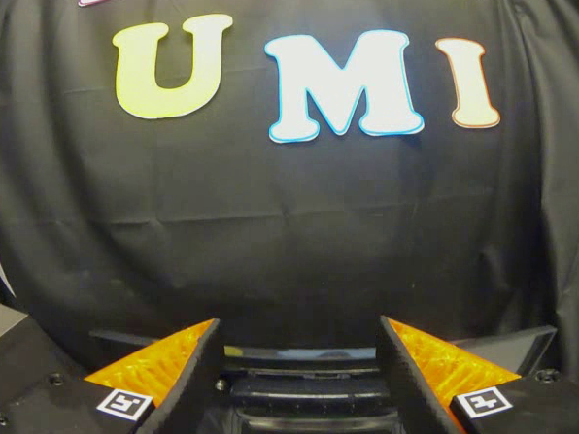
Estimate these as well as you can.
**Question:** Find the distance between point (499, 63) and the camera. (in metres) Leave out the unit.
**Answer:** 0.631

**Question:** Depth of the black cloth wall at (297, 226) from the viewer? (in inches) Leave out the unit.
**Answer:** 28.3

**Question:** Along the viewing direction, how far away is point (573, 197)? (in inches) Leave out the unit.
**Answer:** 20.4

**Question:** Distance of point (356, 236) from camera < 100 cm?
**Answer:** yes

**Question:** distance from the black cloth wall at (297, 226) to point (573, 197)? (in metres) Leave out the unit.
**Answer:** 0.673

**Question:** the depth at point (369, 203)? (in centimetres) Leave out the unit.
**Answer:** 70.3

